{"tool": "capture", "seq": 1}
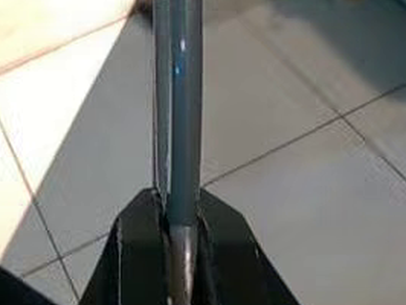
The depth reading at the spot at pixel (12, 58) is 124.0 cm.
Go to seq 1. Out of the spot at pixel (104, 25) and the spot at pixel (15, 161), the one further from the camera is the spot at pixel (104, 25).
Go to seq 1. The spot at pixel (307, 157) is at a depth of 106.3 cm.
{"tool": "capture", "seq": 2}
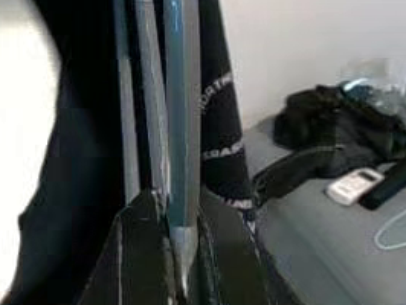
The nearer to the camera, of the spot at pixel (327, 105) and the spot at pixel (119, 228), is the spot at pixel (119, 228).
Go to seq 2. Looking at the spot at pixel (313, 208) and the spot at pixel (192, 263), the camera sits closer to the spot at pixel (192, 263).
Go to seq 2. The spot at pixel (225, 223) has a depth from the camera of 8.5 cm.
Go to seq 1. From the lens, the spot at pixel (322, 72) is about 116.0 cm away.
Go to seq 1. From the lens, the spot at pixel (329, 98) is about 112.5 cm away.
